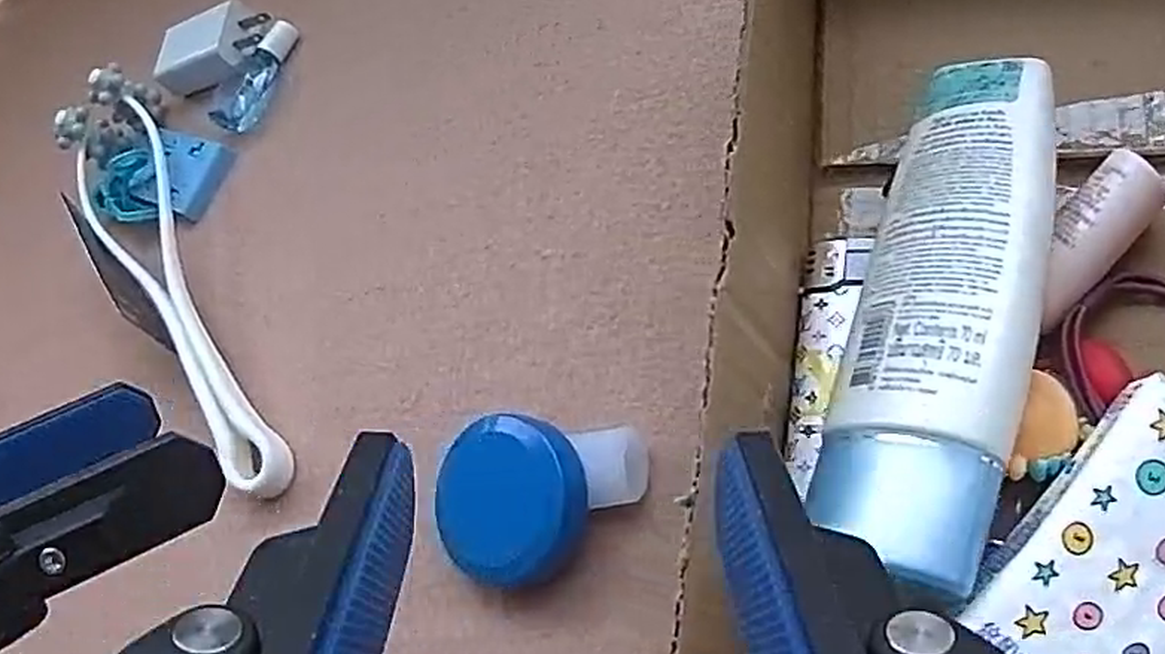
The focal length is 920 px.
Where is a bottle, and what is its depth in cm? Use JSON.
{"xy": [507, 519], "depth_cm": 24.4}
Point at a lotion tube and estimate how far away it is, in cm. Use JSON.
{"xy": [952, 286], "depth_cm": 19.1}
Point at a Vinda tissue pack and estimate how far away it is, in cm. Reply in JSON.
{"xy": [1138, 550], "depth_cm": 15.4}
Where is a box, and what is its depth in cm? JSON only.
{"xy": [727, 347], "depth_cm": 19.9}
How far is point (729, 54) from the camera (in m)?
0.307
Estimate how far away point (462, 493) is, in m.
0.256
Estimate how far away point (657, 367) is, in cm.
26.8
